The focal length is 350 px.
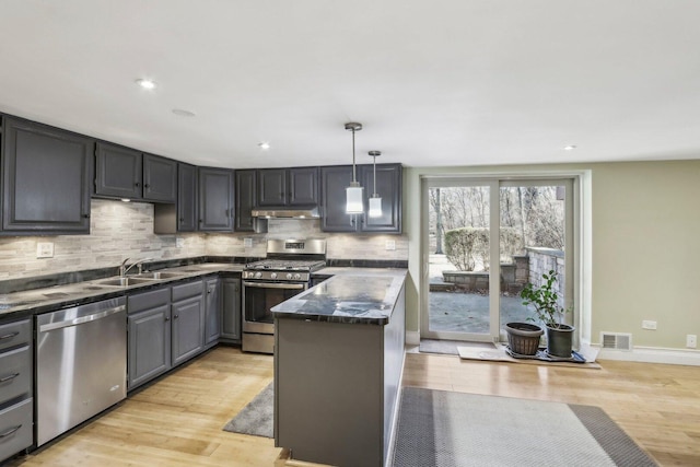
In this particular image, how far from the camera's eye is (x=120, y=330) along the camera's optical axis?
2.67 m

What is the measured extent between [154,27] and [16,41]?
1.98 feet

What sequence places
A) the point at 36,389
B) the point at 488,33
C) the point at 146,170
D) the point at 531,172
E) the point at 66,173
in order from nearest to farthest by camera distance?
the point at 488,33 < the point at 36,389 < the point at 66,173 < the point at 146,170 < the point at 531,172

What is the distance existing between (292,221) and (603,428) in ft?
11.7

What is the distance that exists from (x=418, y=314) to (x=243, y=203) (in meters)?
2.53

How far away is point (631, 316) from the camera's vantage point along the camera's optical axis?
12.3 ft

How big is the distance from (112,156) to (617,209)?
16.5 ft

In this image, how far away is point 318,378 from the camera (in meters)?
1.88

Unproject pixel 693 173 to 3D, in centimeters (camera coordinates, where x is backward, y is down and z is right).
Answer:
(-362, -63, 358)

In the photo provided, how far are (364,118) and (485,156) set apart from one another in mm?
1800

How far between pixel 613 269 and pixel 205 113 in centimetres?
426

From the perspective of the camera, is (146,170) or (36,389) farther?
(146,170)

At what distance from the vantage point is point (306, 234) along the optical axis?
174 inches

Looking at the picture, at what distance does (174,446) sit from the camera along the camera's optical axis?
2.21 meters

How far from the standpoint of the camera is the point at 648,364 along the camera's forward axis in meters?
3.61

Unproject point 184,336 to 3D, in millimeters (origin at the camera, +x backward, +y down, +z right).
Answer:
(-3402, 1005, -1619)

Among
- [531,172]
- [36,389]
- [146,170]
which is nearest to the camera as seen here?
[36,389]

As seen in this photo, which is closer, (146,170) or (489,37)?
(489,37)

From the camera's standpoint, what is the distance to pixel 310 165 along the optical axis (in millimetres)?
4098

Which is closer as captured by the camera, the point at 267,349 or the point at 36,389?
the point at 36,389

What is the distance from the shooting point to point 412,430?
243 cm

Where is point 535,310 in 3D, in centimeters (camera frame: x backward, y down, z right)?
(-416, 91, 221)

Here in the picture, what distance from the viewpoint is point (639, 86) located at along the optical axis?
5.98 feet
